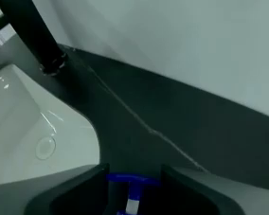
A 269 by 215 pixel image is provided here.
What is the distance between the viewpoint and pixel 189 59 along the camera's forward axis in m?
0.195

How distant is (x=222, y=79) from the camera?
187mm

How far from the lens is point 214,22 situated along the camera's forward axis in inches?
5.38

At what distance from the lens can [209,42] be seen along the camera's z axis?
159 millimetres
